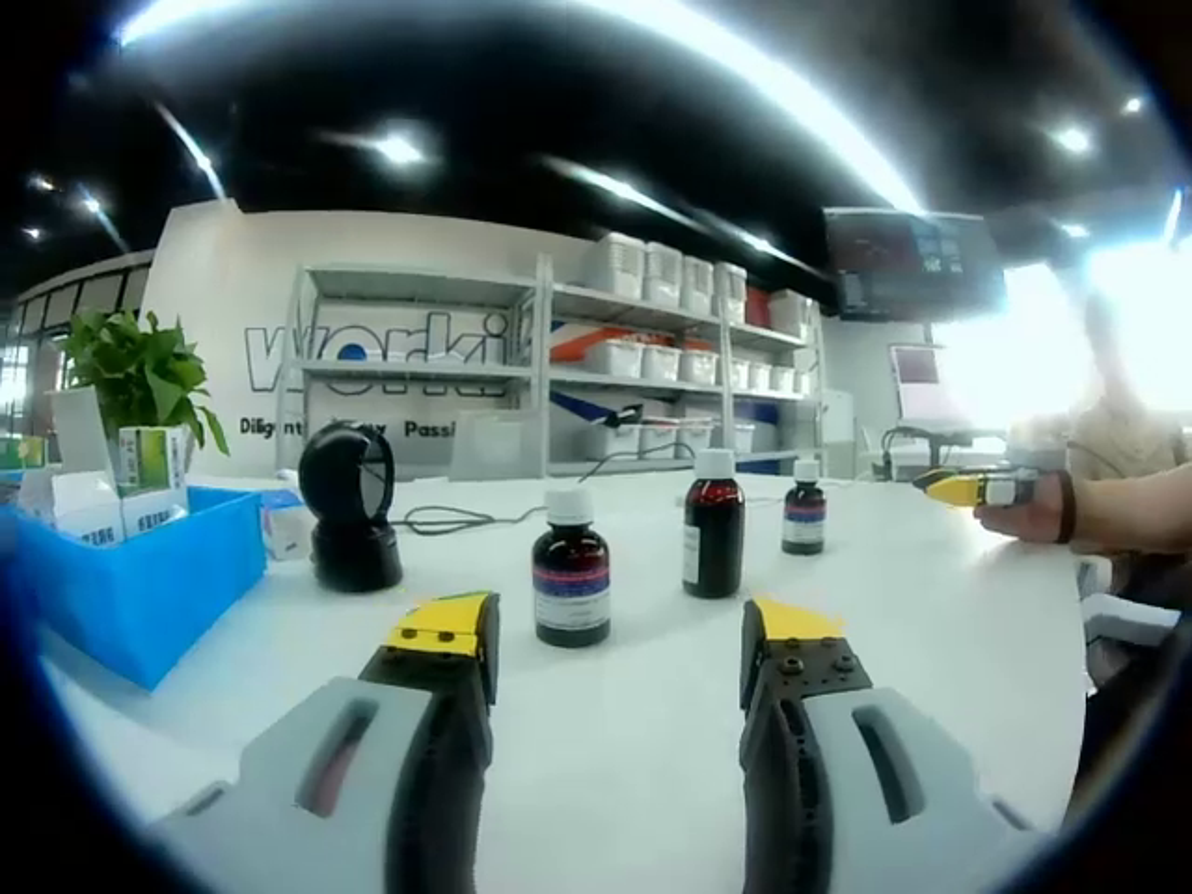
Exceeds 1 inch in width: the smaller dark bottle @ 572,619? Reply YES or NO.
YES
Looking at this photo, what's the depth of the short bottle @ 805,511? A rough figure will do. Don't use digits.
fifteen inches
